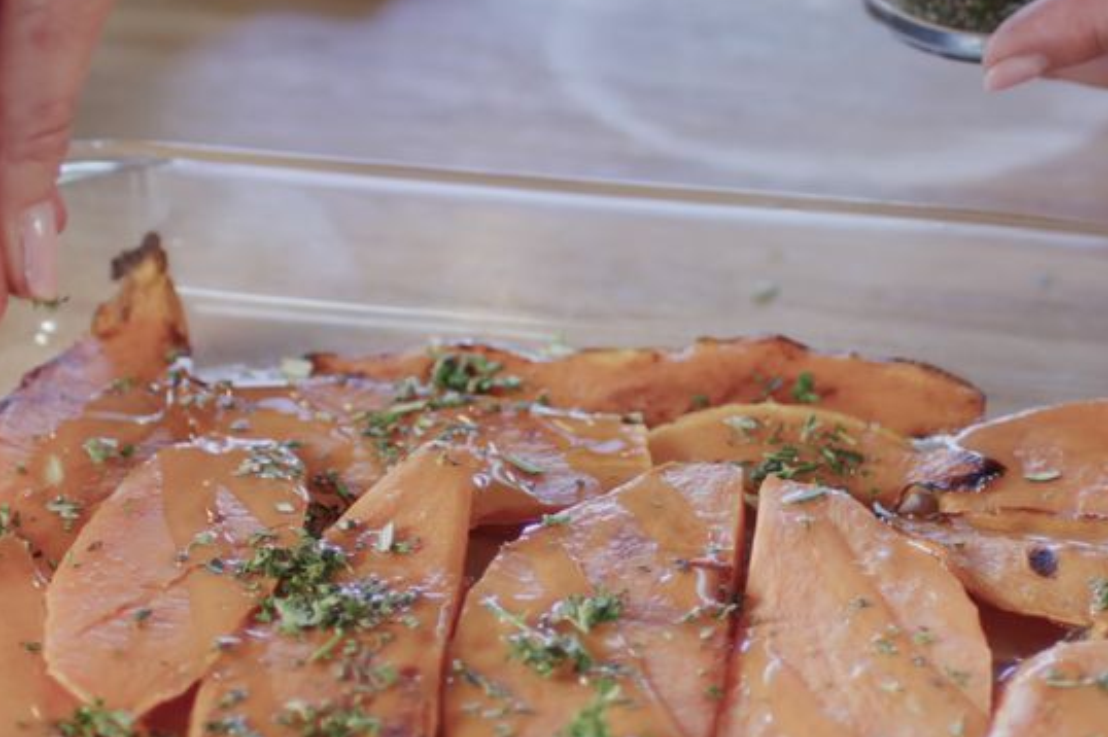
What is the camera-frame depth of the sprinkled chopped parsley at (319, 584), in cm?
90.3
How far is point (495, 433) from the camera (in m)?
0.950
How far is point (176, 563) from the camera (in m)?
0.907
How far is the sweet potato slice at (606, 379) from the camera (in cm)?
96.7
